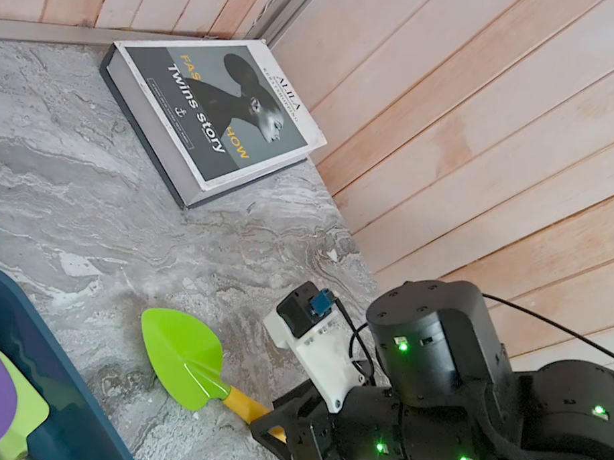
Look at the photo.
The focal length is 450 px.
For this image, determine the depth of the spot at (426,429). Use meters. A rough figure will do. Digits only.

0.31

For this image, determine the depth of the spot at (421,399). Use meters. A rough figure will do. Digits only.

0.30

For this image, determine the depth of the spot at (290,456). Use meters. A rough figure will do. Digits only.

0.38

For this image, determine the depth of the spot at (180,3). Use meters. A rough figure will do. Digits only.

0.59

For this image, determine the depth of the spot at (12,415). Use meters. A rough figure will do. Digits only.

0.28

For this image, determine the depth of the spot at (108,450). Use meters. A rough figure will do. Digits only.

0.28

